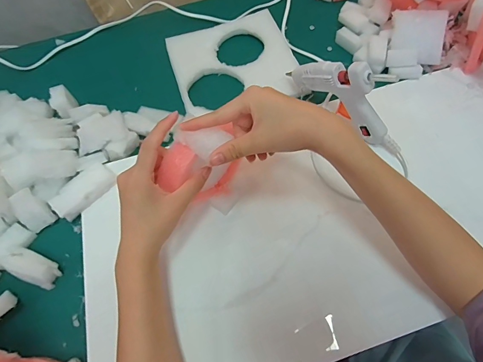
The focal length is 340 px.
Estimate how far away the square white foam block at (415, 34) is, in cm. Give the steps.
Edge pixels: (390, 37), (444, 37)
Real size ≈ 7.8 cm
Apparent size = 444 - 390 = 54 px
Depth = focal length × real size / apparent size = 340 × 7.8 / 54 = 49.1 cm
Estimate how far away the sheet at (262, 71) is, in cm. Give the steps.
Edge pixels: (177, 85), (291, 51)
Real size ≈ 18.2 cm
Apparent size = √((291 - 177)² + (85 - 51)²) = 119 px
Depth = focal length × real size / apparent size = 340 × 18.2 / 119 = 52.0 cm
